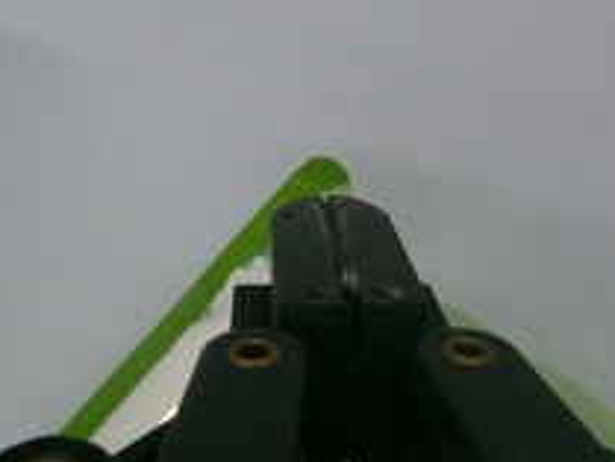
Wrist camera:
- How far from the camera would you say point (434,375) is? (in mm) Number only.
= 70
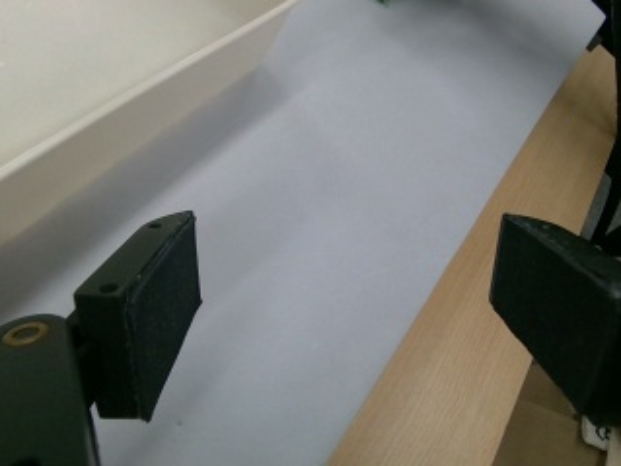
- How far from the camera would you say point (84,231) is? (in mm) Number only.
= 157
